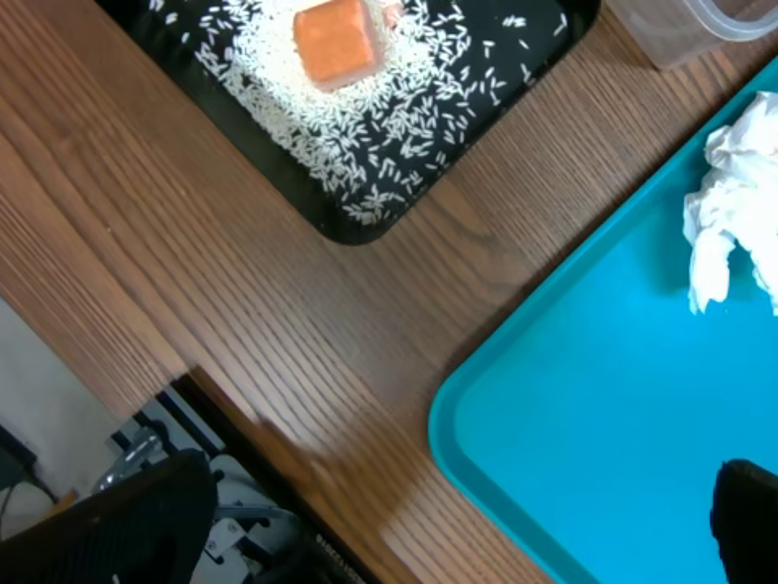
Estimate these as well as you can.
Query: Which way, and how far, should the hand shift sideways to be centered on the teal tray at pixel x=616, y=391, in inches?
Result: right 3.6 inches
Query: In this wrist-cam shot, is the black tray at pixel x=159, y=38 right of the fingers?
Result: no
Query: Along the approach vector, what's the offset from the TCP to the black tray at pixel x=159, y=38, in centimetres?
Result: about 26.0 centimetres
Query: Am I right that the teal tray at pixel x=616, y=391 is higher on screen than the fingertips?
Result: yes
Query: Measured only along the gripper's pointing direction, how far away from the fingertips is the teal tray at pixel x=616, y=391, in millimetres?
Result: about 188 millimetres
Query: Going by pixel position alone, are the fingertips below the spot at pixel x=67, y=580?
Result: no
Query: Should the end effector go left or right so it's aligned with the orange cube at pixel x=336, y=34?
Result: left
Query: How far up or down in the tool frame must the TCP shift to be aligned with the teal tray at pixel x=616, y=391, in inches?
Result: down 4.7 inches
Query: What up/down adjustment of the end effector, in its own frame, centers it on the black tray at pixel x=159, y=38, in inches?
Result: up 2.8 inches
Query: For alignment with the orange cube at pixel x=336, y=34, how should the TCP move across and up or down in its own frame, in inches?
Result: left 2.6 inches; up 2.9 inches
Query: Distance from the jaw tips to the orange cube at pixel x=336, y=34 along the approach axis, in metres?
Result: about 0.228 metres
